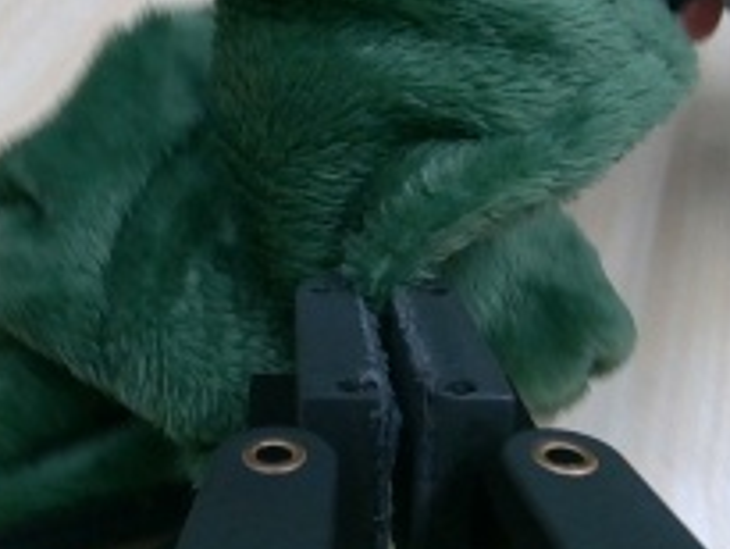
What's the depth of the point at column 347, row 454 in this frame? Tell me briefly.
79 millimeters from the camera.
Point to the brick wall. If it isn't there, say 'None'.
None
Give a pixel on the plush, and its distance along the optical axis in millimeters. If it isn't there, say 'None'.
column 261, row 194, 111 millimeters
Under 76 millimeters from the camera, the point at column 525, row 251? Yes or no?
no
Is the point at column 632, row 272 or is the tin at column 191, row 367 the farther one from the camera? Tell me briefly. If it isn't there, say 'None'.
None
